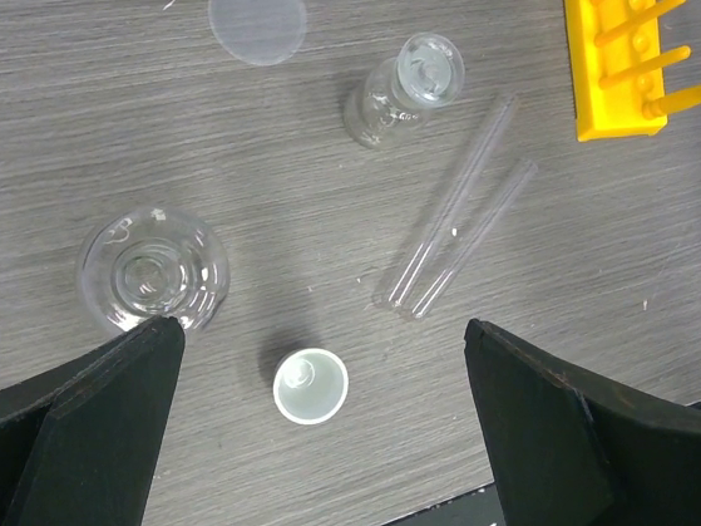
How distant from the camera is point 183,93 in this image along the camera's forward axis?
305 mm

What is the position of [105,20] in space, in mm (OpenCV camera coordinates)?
(-148, -146, 292)

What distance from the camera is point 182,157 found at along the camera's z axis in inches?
11.99

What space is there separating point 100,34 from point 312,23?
5.24 inches

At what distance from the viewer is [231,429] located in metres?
0.312

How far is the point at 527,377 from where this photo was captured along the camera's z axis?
106 millimetres

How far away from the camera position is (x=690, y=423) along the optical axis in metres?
0.072

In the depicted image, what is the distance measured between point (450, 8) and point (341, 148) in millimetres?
136

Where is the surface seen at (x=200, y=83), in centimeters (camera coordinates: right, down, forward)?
(-9.5, -11.3, 30.8)

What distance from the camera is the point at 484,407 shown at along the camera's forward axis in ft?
0.438

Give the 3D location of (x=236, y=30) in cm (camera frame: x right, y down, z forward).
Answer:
(-7.3, -14.9, 31.5)

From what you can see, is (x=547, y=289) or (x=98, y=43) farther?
(x=547, y=289)

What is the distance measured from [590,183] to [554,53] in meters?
0.105

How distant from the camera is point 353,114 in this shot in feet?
1.051

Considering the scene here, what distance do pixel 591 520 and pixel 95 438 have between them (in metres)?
0.091

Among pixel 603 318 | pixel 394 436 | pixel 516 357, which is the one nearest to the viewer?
pixel 516 357

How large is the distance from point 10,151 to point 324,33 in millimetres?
208

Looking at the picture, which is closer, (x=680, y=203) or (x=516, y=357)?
(x=516, y=357)

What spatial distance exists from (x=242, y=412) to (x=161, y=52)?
0.232 m

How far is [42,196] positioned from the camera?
28.1 centimetres

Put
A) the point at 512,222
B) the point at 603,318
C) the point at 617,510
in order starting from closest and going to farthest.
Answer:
the point at 617,510
the point at 512,222
the point at 603,318

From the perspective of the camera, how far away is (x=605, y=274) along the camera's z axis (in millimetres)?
401

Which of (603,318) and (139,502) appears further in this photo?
(603,318)
